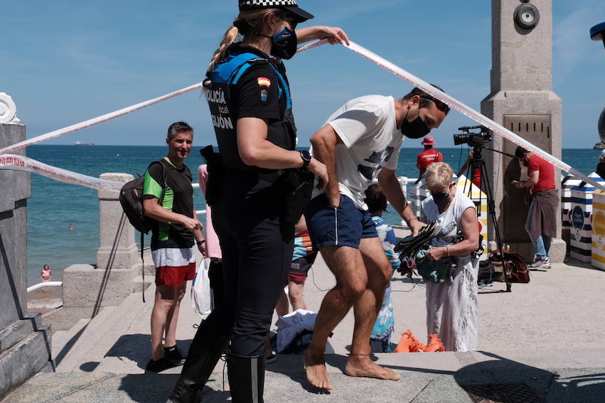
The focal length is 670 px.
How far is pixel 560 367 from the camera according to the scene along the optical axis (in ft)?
12.3

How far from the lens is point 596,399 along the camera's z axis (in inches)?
128

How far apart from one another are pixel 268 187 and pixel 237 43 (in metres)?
0.65

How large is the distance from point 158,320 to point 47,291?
11948mm

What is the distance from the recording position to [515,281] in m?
8.65

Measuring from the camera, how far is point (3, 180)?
144 inches

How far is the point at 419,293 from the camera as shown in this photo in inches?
339

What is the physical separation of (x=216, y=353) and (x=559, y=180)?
7982 millimetres

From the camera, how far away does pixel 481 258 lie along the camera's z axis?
29.1 ft

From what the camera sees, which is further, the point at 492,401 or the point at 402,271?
the point at 402,271

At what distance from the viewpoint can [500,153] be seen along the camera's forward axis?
358 inches

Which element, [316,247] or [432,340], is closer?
[316,247]

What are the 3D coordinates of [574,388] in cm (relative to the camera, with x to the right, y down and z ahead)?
(140, 96, 340)

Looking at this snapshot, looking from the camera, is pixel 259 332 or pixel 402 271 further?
pixel 402 271

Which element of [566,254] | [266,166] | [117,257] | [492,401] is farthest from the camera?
[566,254]

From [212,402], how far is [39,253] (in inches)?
874

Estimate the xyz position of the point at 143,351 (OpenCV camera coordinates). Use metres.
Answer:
(-1.45, 1.37, 6.34)

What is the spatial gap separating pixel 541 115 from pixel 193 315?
572 cm

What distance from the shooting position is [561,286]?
8367 mm

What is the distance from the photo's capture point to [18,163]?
3.73 metres

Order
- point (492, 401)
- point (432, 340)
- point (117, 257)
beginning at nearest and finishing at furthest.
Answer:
1. point (492, 401)
2. point (432, 340)
3. point (117, 257)

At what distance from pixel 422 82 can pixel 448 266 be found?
6.62 feet

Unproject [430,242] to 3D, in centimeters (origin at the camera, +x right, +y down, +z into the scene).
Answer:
(102, 32, 525)
